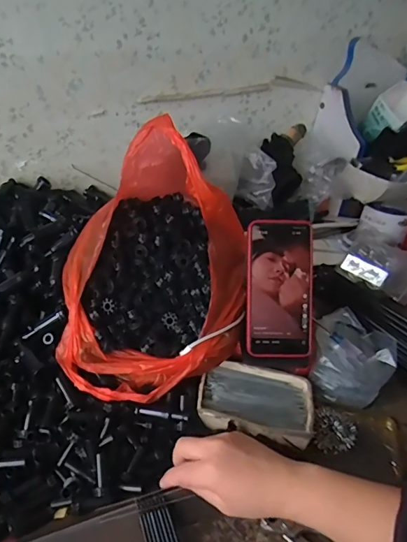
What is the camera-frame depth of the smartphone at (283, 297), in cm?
52.1
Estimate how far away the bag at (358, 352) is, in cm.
55.6
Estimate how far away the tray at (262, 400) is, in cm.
50.7
